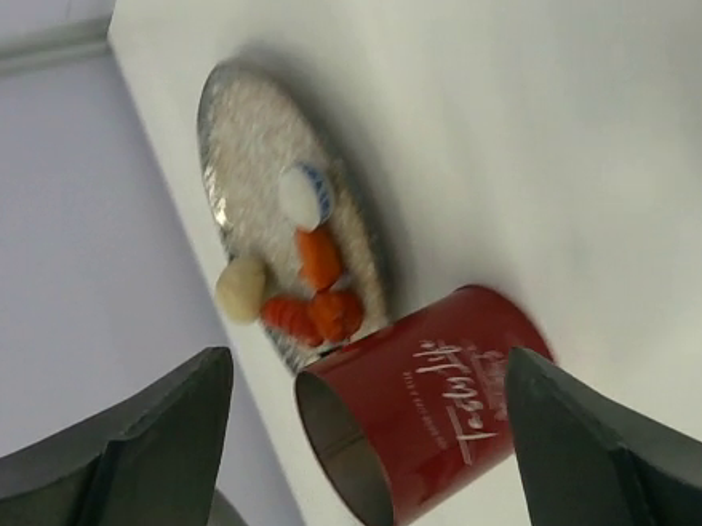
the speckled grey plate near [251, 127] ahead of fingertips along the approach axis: 30.0 cm
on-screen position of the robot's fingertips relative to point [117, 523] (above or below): above
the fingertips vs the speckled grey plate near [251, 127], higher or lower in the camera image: lower
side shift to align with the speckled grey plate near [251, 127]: left by 8.6 cm
